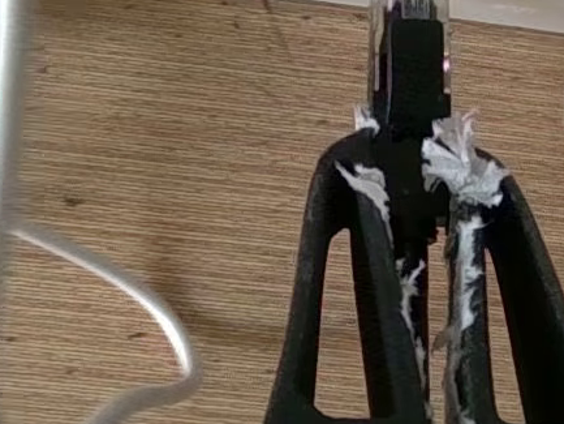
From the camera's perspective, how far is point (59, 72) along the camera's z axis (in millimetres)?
167

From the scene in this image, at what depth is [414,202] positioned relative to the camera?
0.111 meters

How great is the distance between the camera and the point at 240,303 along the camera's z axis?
0.531 feet

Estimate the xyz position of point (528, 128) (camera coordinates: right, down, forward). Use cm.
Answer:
(4.9, -1.7, 16.5)

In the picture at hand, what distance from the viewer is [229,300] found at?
162mm

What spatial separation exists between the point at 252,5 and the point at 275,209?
0.134 feet

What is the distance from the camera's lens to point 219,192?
0.164 m

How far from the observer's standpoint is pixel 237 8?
168mm

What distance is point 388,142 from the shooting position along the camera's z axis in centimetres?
11.5

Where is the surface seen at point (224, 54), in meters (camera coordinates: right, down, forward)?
(-0.011, -0.031, 0.167)

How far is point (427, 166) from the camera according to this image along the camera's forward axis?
11.2cm

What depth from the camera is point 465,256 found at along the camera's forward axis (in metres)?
0.102

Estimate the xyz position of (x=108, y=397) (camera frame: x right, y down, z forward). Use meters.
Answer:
(-0.032, 0.034, 0.160)
